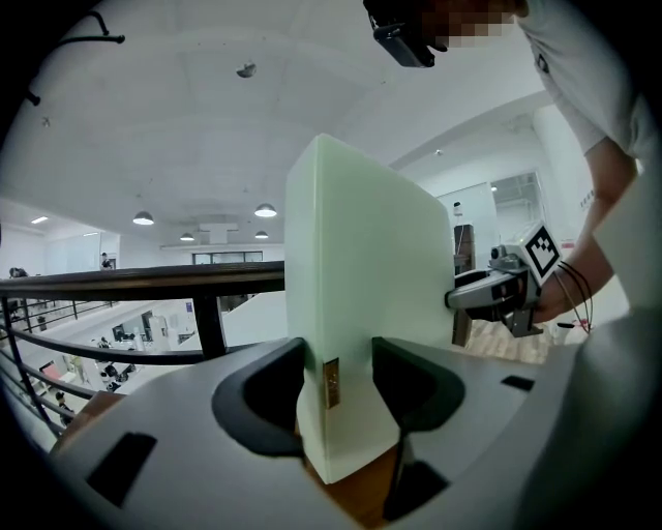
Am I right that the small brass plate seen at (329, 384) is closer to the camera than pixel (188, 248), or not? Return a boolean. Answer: True
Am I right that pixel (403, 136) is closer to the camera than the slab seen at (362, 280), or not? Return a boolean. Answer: False
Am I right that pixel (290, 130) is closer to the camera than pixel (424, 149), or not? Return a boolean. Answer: False
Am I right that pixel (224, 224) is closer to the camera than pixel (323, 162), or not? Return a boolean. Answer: False
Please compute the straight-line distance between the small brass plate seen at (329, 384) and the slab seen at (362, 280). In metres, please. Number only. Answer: 0.07
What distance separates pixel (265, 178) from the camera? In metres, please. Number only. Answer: 3.56
